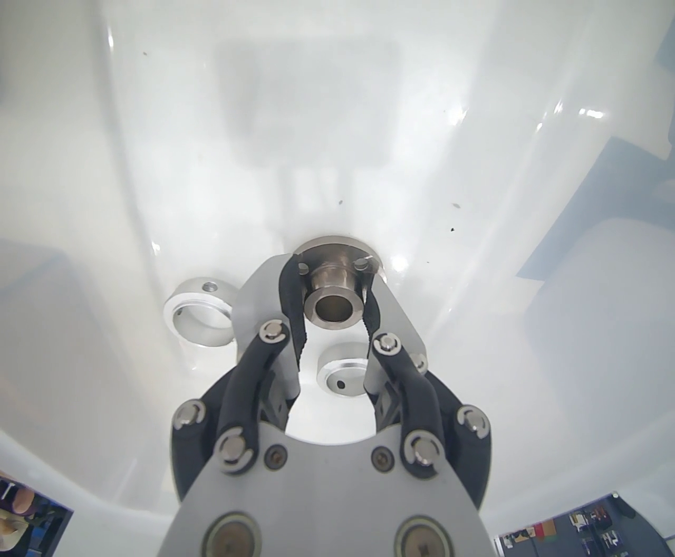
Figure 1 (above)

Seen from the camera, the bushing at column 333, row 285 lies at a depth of 12cm.
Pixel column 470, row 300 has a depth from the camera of 15cm.
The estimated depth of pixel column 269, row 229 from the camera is 13cm.
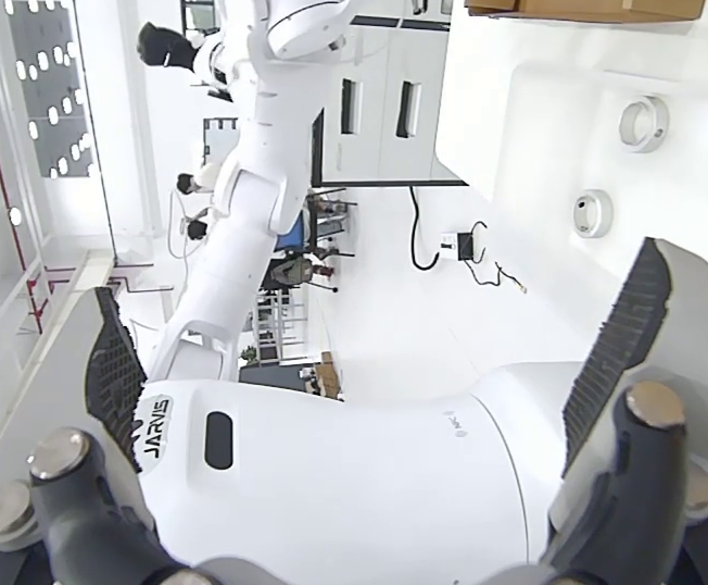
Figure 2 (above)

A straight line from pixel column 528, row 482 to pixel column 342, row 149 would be 84cm long.
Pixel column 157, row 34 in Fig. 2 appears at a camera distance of 200cm.
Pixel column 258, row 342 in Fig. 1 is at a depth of 9cm.
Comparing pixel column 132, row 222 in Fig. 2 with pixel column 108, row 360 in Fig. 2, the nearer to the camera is pixel column 108, row 360 in Fig. 2.
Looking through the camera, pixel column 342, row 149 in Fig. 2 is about 113cm away.
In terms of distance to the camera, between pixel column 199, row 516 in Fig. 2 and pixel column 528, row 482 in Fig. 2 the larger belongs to pixel column 528, row 482 in Fig. 2.
